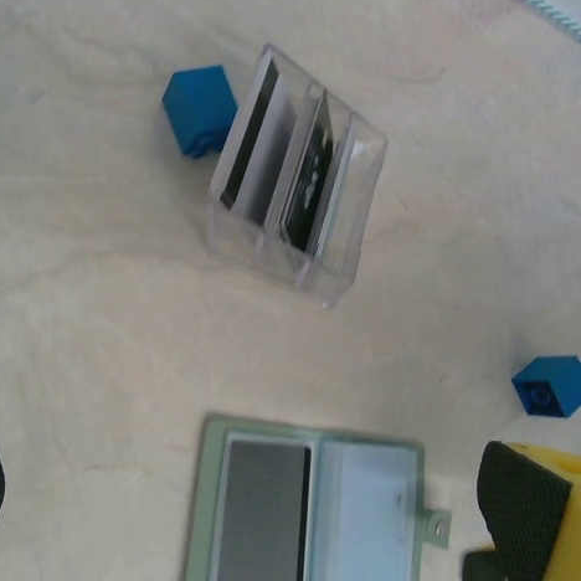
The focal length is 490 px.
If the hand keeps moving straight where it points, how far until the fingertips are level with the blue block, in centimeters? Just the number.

22.6

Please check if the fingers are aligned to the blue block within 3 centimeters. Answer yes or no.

No.

